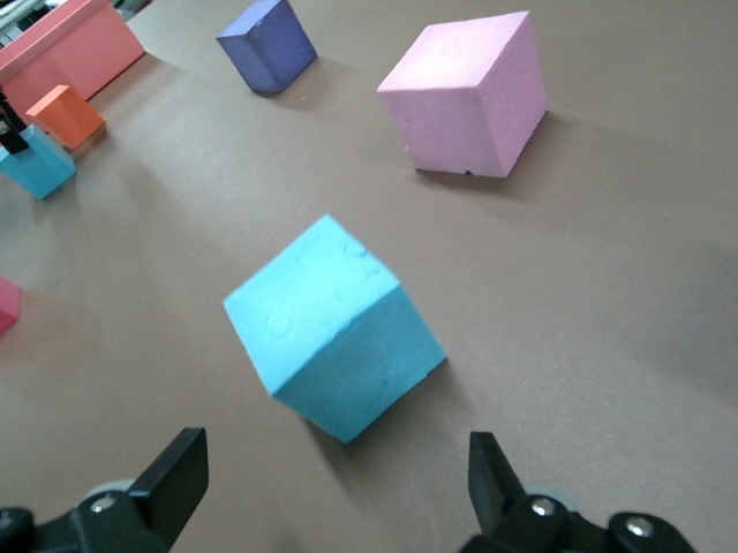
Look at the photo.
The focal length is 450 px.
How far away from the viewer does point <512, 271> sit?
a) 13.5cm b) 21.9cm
b
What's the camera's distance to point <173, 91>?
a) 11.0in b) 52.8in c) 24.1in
c
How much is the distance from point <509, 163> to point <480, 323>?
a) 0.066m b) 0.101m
b
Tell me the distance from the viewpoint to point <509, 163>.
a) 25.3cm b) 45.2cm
a
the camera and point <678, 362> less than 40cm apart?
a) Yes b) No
a
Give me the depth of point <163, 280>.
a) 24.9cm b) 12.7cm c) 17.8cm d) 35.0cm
d
